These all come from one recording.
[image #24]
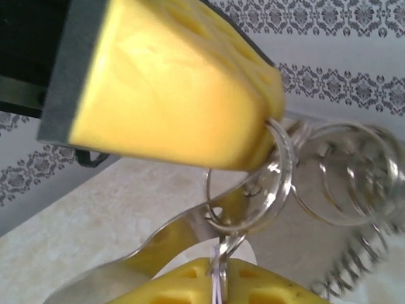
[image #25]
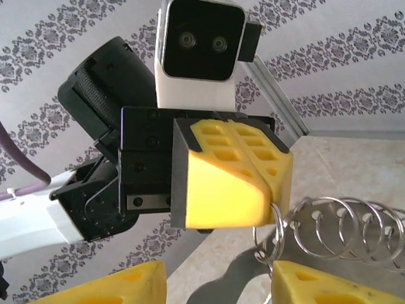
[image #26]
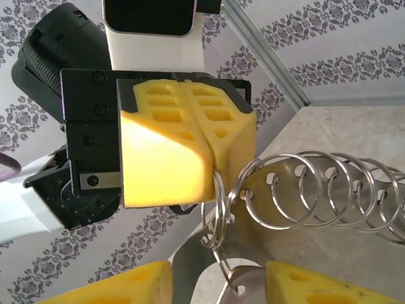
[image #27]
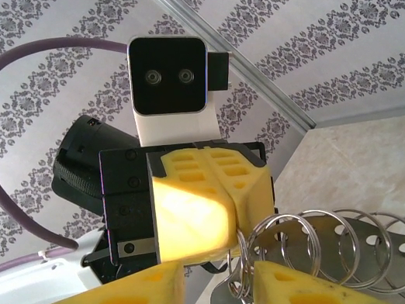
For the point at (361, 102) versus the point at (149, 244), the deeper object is the point at (361, 102).
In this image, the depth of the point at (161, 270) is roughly 0.08 m.
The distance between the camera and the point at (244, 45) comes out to 0.79 m.
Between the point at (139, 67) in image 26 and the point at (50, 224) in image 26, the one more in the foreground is the point at (139, 67) in image 26.
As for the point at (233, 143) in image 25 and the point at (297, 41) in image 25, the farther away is the point at (297, 41) in image 25.
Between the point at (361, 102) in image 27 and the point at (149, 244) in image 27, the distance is 0.66 m.
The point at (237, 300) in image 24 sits 0.07 m from the camera.
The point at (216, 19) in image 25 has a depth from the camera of 0.17 m.
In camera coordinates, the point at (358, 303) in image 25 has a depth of 0.07 m.
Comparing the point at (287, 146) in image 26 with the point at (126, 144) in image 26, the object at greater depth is the point at (287, 146) in image 26.
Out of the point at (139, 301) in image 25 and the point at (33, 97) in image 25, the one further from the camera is the point at (33, 97) in image 25.
